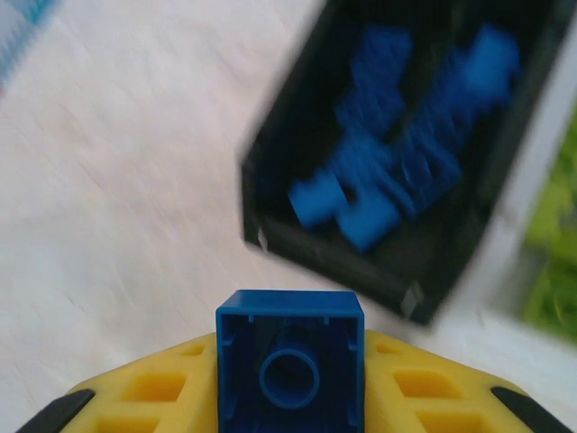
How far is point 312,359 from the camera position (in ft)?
0.243

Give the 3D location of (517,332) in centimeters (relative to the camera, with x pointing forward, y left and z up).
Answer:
(15.8, -10.5, -5.1)

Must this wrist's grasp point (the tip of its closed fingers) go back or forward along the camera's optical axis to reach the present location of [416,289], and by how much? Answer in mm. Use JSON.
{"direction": "forward", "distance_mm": 82}

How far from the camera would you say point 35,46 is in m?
0.386

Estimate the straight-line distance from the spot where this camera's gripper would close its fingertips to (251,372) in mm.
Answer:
14

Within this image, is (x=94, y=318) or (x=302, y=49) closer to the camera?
(x=302, y=49)

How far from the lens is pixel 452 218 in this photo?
8.33 inches

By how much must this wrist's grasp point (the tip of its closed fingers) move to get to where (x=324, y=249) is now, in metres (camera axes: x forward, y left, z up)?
(0.102, -0.020, 0.018)

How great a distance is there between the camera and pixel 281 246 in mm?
208

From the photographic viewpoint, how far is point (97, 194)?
1.014 feet

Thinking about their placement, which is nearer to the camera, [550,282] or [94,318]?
[550,282]

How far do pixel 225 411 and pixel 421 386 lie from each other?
4.1 centimetres

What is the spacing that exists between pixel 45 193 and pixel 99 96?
104 millimetres

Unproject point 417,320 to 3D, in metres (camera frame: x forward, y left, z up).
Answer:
(0.181, -0.068, -0.053)

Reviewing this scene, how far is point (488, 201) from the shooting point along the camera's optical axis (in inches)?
5.74

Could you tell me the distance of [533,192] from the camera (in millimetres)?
142

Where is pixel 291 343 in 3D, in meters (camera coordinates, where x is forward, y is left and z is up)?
(0.076, -0.002, -0.027)

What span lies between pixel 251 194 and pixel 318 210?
4.3cm

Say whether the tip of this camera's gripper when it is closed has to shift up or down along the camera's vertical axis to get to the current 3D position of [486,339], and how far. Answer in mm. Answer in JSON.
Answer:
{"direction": "down", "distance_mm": 22}

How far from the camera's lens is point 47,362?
282mm

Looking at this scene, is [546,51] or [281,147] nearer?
[546,51]

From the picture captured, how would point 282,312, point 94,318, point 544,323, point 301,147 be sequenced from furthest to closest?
point 94,318, point 301,147, point 544,323, point 282,312

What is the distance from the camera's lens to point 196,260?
0.266 m

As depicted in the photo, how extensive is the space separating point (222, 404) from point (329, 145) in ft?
0.670

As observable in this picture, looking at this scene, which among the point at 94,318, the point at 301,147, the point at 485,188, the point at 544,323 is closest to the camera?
the point at 485,188

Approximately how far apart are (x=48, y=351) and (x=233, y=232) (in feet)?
0.604

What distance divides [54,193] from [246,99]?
19.9cm
